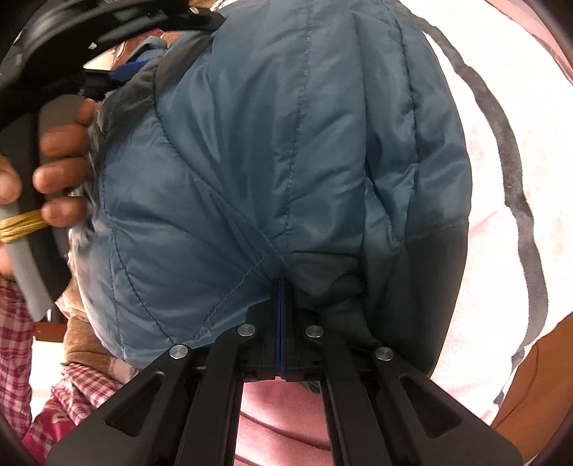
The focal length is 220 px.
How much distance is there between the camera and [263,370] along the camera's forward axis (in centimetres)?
6.6

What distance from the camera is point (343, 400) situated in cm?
4.6

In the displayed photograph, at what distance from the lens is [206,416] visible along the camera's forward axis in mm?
39

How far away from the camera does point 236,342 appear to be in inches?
2.77

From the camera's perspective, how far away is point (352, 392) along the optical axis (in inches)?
1.90

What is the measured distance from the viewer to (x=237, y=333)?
2.96 inches

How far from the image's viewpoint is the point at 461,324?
9.4cm
